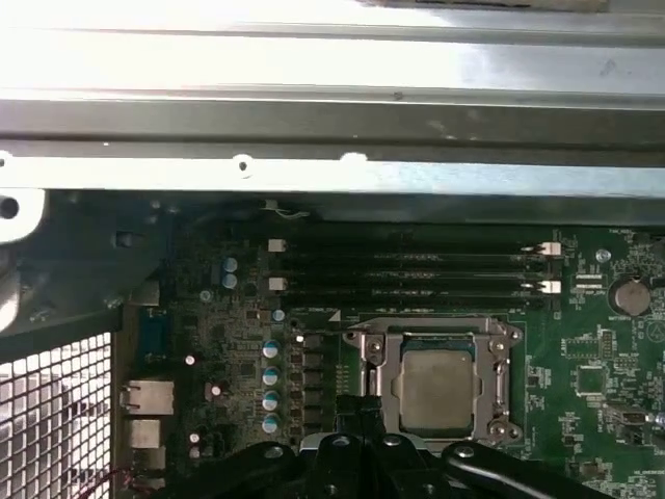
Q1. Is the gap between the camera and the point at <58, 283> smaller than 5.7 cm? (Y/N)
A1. N

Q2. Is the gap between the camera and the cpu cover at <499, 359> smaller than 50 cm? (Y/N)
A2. Y

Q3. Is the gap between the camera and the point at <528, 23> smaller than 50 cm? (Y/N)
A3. Y

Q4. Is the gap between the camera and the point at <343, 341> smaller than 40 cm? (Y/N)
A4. Y

